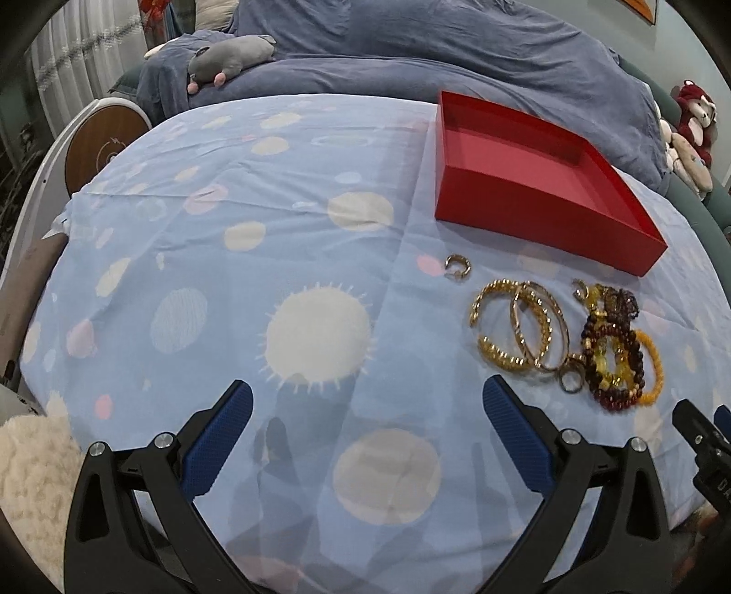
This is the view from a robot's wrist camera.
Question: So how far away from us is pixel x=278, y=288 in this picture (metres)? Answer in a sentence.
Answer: Seen from the camera, pixel x=278, y=288 lies at a depth of 0.170 metres.

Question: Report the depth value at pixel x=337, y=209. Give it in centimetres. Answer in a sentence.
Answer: From where the picture was taken, pixel x=337, y=209 is about 21.2 centimetres away.

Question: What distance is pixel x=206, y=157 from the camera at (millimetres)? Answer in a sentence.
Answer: The depth of pixel x=206, y=157 is 276 millimetres.

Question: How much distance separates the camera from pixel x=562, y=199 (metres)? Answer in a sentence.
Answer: Pixel x=562, y=199 appears at a camera distance of 0.158 metres.

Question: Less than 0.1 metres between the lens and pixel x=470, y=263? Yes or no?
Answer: no

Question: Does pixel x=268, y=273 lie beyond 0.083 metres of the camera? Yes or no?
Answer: yes

